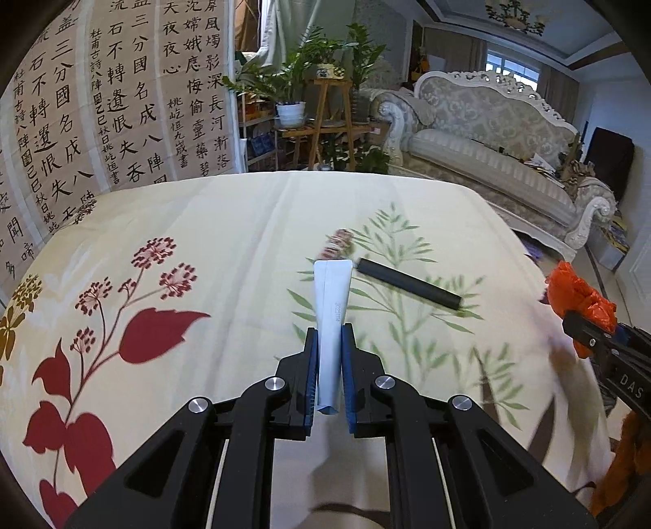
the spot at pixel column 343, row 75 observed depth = 102 cm
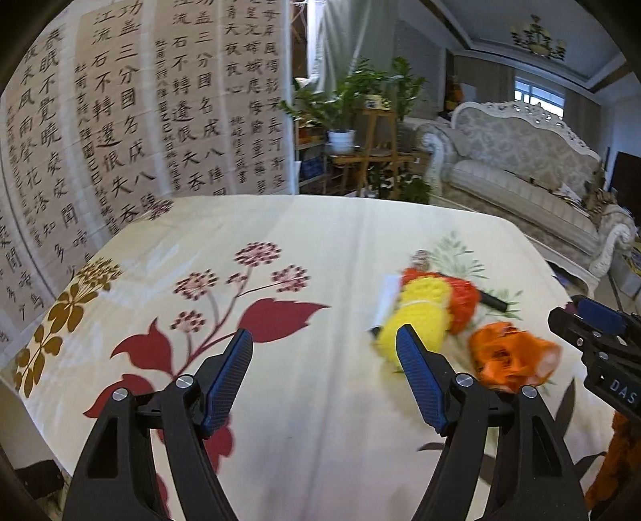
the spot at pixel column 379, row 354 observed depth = 19 cm
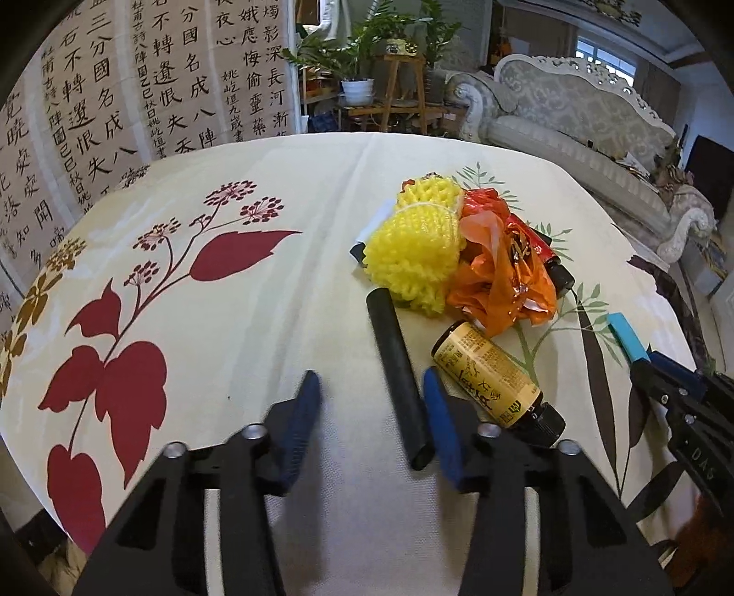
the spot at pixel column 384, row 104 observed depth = 107 cm
